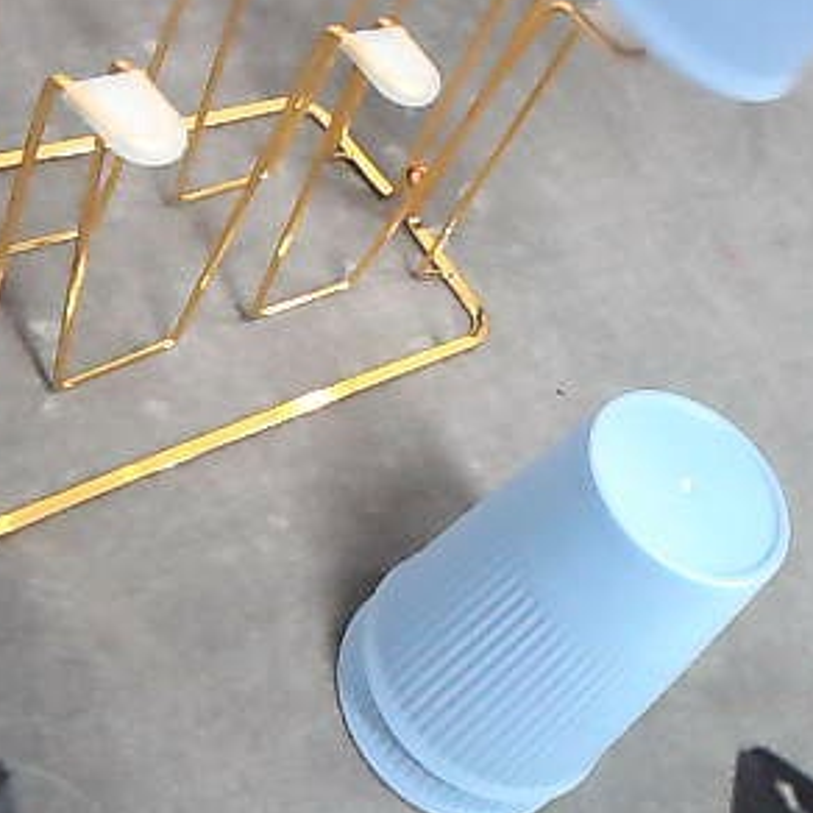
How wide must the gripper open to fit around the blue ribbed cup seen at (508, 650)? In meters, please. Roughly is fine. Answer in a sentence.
Side to side, the width of the blue ribbed cup seen at (508, 650) is about 0.07 meters.

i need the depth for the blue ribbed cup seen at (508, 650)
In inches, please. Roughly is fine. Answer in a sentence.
The camera is separated from the blue ribbed cup seen at (508, 650) by 13 inches.

